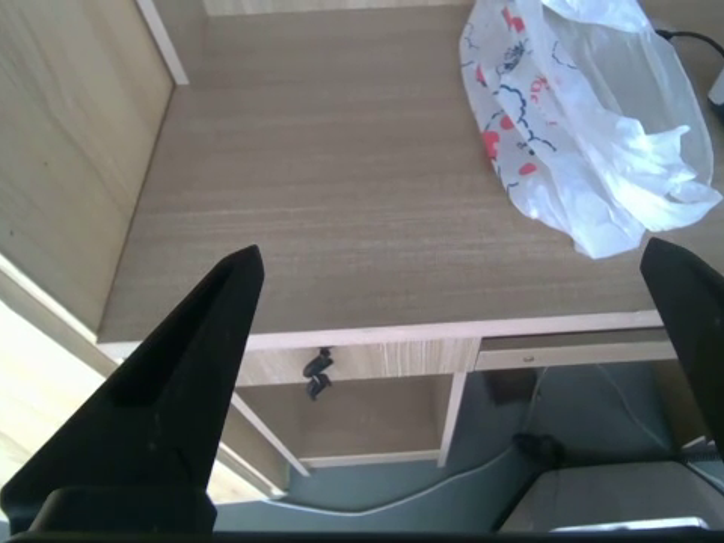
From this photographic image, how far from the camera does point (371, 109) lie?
542 millimetres

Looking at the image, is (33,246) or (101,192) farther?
(101,192)

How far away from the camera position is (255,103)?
1.833 ft

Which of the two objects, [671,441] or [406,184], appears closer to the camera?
[406,184]

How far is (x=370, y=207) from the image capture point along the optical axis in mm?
462

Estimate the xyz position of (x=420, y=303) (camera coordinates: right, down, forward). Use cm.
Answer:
(4.8, 2.7, 39.9)

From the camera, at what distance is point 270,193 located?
480mm

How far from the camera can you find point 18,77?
342 millimetres

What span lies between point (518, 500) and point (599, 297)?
0.687 metres

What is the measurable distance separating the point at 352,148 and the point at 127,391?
44.6cm

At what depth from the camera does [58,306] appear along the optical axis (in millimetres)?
362

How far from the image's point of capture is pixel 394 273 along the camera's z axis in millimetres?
418

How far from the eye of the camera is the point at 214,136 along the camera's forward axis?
53.1 cm

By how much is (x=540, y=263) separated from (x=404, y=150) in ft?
0.597

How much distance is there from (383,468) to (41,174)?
0.825m

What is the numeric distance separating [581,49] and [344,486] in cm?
84.8

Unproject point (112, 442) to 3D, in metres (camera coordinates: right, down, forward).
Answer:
(-0.038, 0.026, 0.078)

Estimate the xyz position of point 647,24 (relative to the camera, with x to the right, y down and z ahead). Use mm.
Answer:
(304, -262, 506)

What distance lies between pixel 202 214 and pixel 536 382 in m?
0.845

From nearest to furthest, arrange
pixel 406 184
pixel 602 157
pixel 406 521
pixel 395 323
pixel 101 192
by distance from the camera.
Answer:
pixel 602 157 → pixel 395 323 → pixel 101 192 → pixel 406 184 → pixel 406 521

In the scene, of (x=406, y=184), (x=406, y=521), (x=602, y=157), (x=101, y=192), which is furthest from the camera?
(x=406, y=521)

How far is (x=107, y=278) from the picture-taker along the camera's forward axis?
1.399 feet

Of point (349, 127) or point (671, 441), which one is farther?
point (671, 441)
